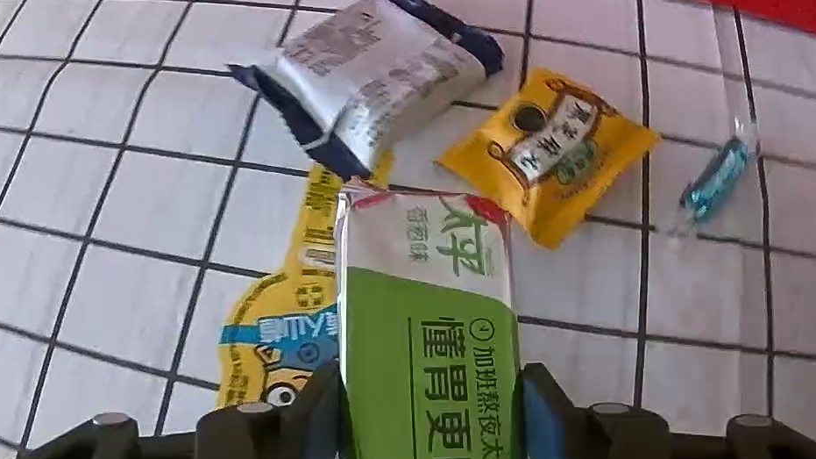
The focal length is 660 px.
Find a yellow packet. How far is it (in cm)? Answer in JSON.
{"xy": [553, 147], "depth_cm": 19.7}
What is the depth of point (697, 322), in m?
0.196
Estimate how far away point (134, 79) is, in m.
0.235
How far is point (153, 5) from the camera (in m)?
0.252
